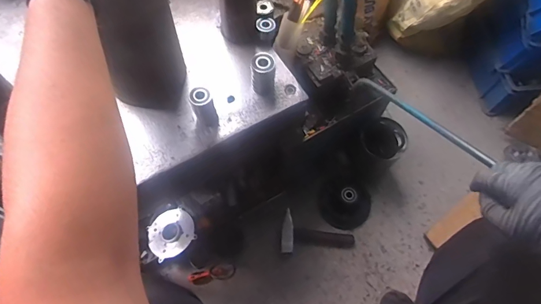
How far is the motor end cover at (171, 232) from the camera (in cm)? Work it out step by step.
Endpoints: (149, 249), (192, 218)
True size ≈ 13.2 cm
Size in the image = sqrt((192 - 149)^2 + (249 - 218)^2) = 53 px
Focal length ≈ 370 px
Distance = focal length * true size / size in the image = 370 * 13.2 / 53 = 92.2 cm
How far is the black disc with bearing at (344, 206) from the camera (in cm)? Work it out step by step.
Endpoints: (318, 202), (371, 202)
True size ≈ 14.3 cm
Size in the image = 371 - 318 = 53 px
Distance = focal length * true size / size in the image = 370 * 14.3 / 53 = 99.8 cm
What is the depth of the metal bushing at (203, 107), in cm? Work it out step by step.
Endpoints: (196, 87), (210, 127)
True size ≈ 6.7 cm
Size in the image = sqrt((210 - 196)^2 + (127 - 87)^2) = 42 px
Distance = focal length * true size / size in the image = 370 * 6.7 / 42 = 59.0 cm
